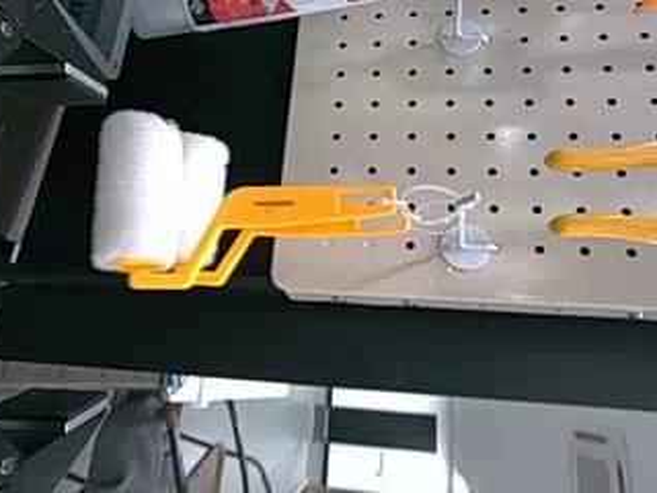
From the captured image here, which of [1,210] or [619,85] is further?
[1,210]

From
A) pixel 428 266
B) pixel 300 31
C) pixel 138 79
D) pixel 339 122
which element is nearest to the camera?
pixel 428 266

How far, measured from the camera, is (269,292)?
355 mm

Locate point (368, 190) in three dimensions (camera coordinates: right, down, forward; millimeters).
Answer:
(21, -30, 236)

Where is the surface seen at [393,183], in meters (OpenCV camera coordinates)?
(0.047, -0.046, 0.333)

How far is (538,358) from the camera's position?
32.0 centimetres

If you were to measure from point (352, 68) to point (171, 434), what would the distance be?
99.1 centimetres

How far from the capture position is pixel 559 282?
300 millimetres

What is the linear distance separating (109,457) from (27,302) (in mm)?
837

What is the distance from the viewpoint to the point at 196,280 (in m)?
0.26

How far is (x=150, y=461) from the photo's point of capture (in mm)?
1091

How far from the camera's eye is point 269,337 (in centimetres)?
34.6

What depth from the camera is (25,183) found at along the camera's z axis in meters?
0.42

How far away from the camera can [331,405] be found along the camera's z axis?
13.455 ft

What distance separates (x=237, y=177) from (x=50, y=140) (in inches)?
8.61

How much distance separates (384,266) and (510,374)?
0.387ft

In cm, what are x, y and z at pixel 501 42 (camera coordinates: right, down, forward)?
(13.8, -16.3, 35.8)

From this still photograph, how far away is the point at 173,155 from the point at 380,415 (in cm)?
412.2

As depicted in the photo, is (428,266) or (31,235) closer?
(428,266)

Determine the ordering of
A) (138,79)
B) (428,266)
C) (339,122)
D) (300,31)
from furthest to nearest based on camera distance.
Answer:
(138,79) → (300,31) → (339,122) → (428,266)

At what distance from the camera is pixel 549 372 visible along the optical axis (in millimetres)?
317

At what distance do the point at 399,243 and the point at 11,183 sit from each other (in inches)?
14.42

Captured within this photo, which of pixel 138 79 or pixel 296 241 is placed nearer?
pixel 296 241
